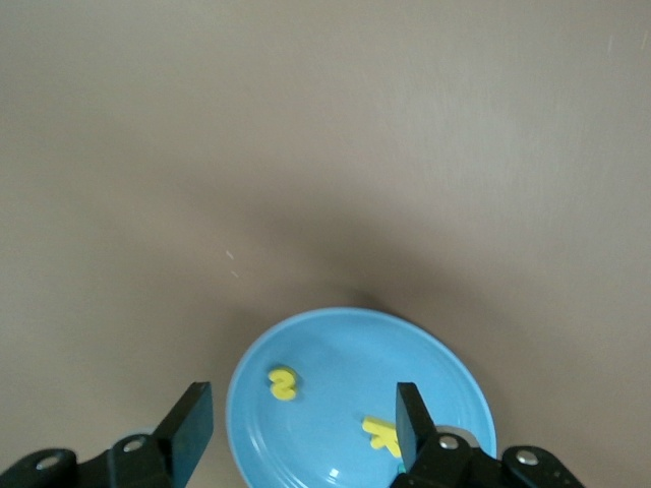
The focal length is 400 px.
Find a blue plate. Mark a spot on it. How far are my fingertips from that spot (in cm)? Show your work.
Where the fingertips would meet: pixel (303, 397), depth ≈ 16.4 cm
Blue plate: pixel (349, 355), depth ≈ 30.0 cm
Forward = object depth - fingertip depth = 30.0 - 16.4 = 13.6 cm
Right of the fingertips ≈ 2.6 cm
Down from the fingertips ≈ 1.9 cm
Total distance = sqrt(forward^2 + right^2 + down^2) = sqrt(13.6^2 + 2.6^2 + 1.9^2) = 14.0 cm
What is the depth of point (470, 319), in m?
0.28
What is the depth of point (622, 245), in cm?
25.1
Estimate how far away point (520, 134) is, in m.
0.25
